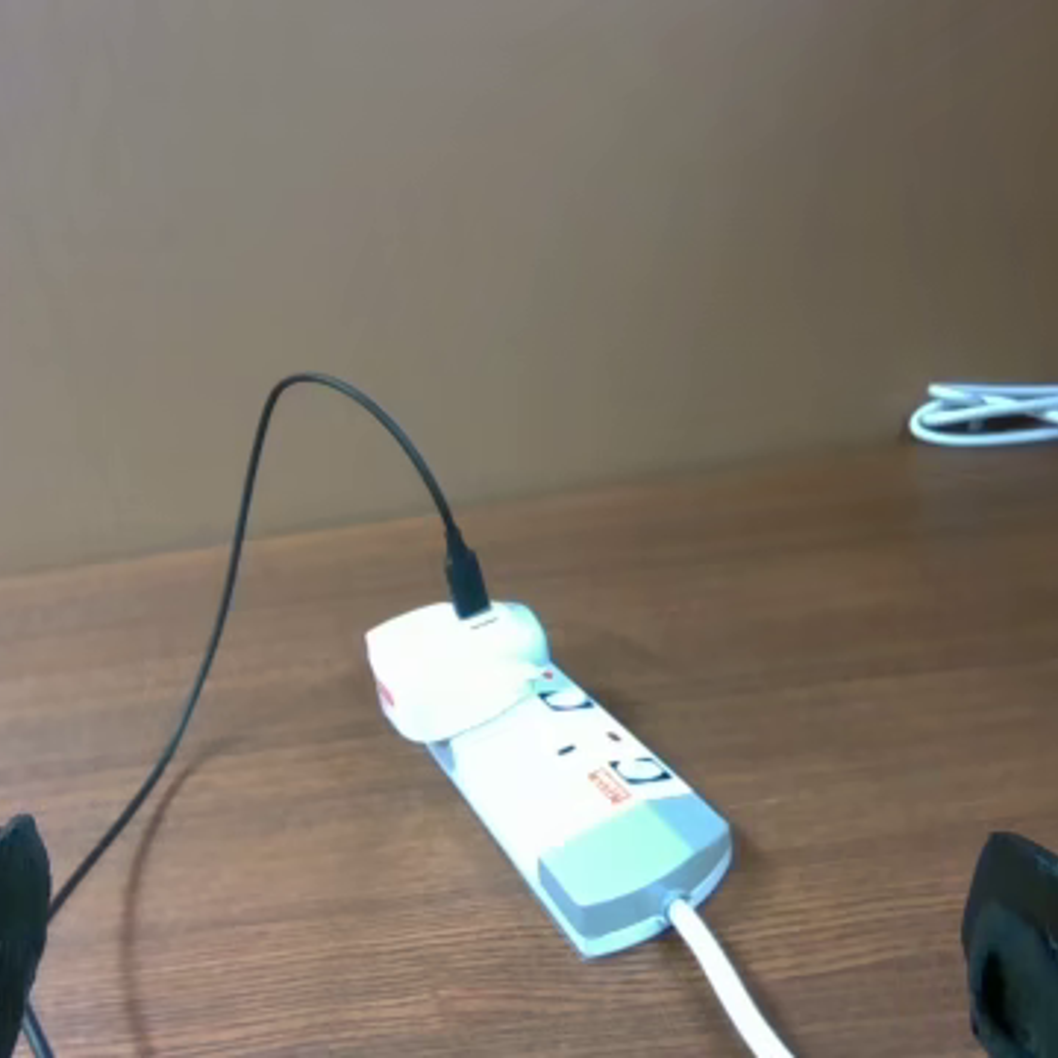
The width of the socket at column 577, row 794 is 65 mm.
